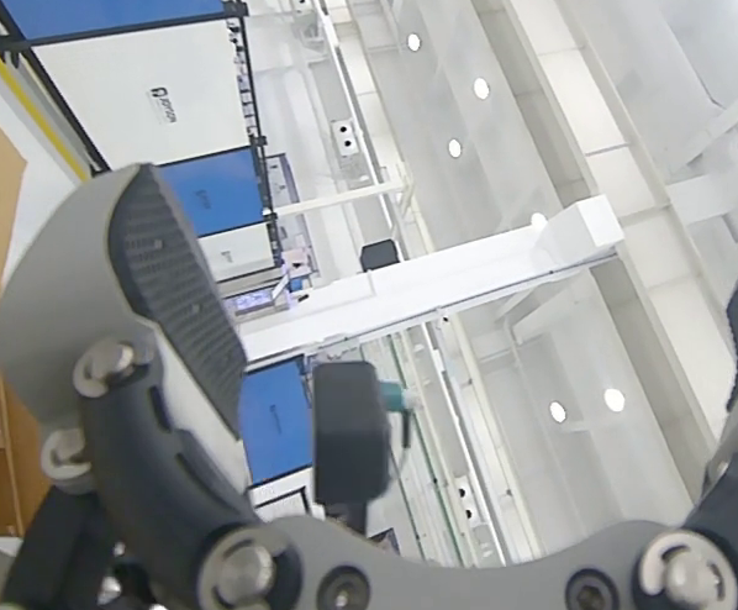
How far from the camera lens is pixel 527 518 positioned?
23.377 ft

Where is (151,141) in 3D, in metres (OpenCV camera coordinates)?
(-1.310, -0.980, 3.630)

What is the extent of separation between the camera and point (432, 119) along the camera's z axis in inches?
299.23

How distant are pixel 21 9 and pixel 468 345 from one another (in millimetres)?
6097

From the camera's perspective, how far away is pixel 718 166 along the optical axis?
4578 mm

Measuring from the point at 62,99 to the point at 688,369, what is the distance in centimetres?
480.2

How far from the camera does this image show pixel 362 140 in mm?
7621

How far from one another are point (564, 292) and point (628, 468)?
1872 mm

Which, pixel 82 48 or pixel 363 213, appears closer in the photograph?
pixel 82 48

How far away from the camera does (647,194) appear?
5060 mm

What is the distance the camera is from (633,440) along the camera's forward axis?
5861 millimetres

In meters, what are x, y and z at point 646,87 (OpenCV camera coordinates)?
(2.476, -1.920, 4.782)

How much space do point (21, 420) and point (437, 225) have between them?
7404 millimetres

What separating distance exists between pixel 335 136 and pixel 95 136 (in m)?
4.39

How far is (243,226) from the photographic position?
4.94 m

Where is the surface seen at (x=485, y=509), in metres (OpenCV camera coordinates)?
(1.347, 2.313, 7.168)

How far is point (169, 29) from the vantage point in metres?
2.78

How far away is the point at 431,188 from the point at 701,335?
3.93m

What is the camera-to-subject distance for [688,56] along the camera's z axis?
434.4cm
